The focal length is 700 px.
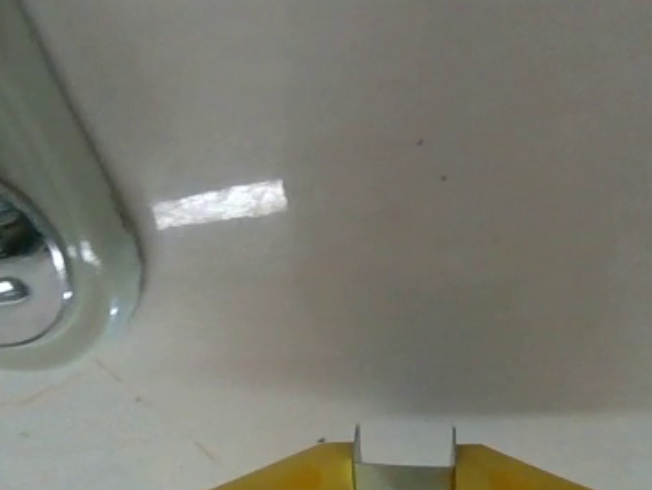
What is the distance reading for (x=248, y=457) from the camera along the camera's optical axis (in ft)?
0.380

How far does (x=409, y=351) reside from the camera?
0.319 feet

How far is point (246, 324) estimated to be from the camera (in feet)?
0.330

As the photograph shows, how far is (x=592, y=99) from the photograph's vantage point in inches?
2.90

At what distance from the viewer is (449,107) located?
0.077 m

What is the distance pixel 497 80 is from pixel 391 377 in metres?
0.046

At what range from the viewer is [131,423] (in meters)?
0.116

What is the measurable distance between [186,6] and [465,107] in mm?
33

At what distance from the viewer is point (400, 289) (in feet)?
0.302

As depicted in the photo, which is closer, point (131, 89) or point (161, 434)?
point (131, 89)

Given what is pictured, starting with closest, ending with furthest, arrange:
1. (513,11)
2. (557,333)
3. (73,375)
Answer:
(513,11) → (557,333) → (73,375)

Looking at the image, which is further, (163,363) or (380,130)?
(163,363)

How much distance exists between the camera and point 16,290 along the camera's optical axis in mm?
94

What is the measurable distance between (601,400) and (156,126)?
70mm

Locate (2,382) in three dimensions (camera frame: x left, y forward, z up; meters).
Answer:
(0.051, 0.117, -0.022)

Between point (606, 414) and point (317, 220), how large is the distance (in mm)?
50

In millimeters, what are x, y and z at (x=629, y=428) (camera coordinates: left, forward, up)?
(-44, 97, -27)

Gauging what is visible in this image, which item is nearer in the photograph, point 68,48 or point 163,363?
point 68,48

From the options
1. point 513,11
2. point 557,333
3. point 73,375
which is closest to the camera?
point 513,11

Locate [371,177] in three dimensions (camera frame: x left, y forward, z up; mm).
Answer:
(-6, 84, 8)

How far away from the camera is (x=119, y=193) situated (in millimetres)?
93

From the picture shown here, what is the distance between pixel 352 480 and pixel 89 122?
0.176 feet

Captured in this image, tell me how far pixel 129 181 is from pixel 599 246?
60 millimetres
